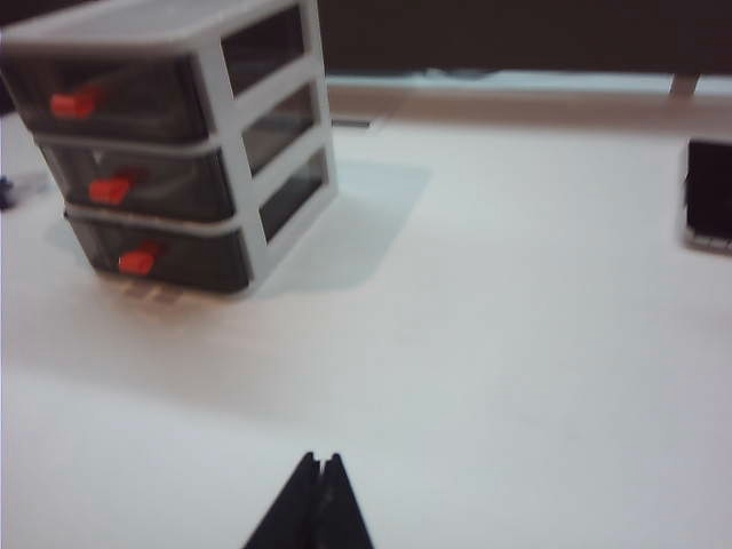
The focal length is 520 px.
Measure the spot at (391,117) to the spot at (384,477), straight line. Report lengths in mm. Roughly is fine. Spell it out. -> four hundred forty-seven millimetres
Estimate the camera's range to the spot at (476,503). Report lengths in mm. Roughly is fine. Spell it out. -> two hundred fourteen millimetres
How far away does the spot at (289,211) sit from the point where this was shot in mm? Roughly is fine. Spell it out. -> three hundred eighty-six millimetres
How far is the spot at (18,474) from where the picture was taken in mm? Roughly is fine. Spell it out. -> two hundred forty-one millimetres
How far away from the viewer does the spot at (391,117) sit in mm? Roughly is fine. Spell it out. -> five hundred eighty-seven millimetres
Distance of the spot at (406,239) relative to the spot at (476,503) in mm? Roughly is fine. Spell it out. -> two hundred five millimetres
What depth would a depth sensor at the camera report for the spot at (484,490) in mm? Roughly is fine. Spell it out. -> two hundred eighteen millimetres
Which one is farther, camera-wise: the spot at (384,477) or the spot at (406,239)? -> the spot at (406,239)
